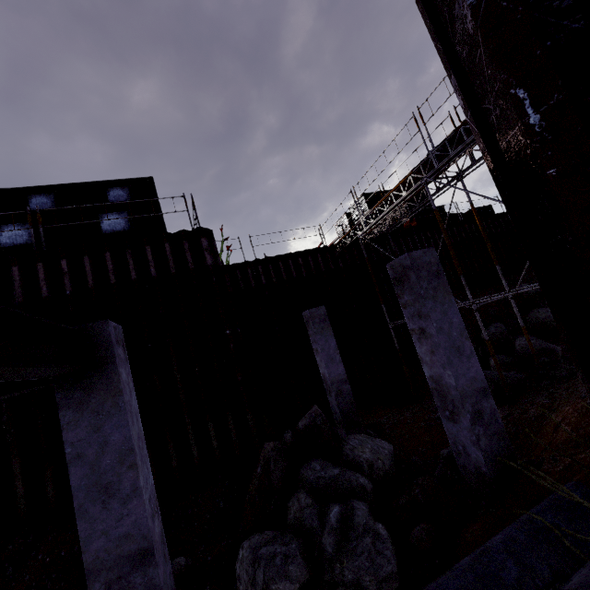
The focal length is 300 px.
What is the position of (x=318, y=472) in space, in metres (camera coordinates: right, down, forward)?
(0.44, 3.32, 5.52)

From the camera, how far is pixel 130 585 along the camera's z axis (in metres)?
2.92

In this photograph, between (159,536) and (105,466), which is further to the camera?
(159,536)

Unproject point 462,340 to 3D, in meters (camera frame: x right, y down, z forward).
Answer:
(2.73, 0.74, 4.81)

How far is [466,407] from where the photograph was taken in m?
4.53

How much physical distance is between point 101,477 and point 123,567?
88 centimetres

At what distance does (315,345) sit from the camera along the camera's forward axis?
9.62 metres

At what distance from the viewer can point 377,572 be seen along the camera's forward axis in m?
3.80

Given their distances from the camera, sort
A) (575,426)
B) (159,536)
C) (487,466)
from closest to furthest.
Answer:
(159,536)
(487,466)
(575,426)

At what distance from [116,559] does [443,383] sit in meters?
4.74

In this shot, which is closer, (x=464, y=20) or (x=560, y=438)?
(x=464, y=20)

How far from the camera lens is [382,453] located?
660cm

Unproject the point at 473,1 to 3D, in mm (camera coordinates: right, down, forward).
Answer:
(518, -852, 856)

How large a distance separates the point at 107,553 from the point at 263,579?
2134 millimetres

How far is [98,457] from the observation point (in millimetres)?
3088

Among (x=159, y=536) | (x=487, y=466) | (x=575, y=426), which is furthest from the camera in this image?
(x=575, y=426)

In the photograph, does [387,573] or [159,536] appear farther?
[387,573]

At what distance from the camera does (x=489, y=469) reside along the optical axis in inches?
173

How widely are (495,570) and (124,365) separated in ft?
14.6

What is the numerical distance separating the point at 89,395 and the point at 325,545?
3805 mm

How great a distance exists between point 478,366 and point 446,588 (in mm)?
3019

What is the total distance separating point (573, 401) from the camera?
5.55 meters

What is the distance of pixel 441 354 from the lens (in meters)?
4.71
